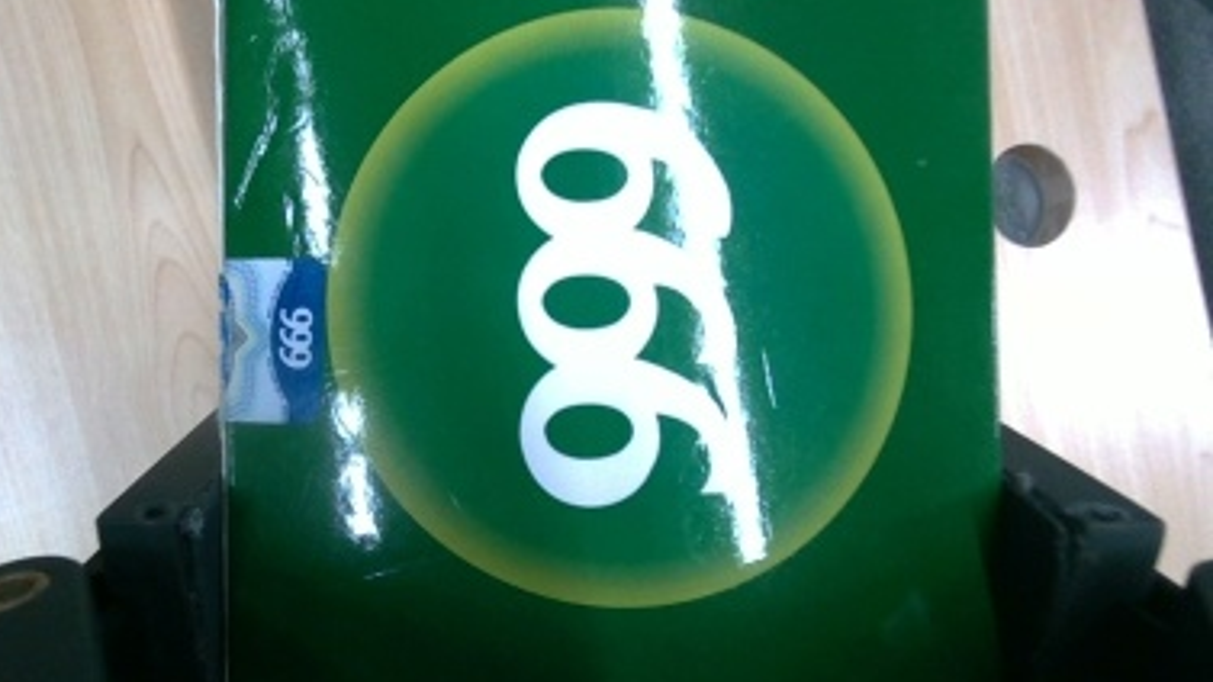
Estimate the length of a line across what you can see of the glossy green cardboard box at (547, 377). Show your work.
Actual span ≈ 6.5 cm
Opposite edges: (226, 377), (992, 377)
Apparent span = 992 − 226 = 766 px
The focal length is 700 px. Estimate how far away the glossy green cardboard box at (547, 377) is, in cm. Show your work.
Depth = focal length × actual span ÷ apparent span = 700 × 6.5 ÷ 766 = 5.9 cm
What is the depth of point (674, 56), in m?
0.057
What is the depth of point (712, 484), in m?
0.059
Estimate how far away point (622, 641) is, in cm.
5.9
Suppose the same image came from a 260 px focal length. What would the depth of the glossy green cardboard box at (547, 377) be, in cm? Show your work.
Depth = focal length × actual span ÷ apparent span = 260 × 6.5 ÷ 766 = 2.2 cm
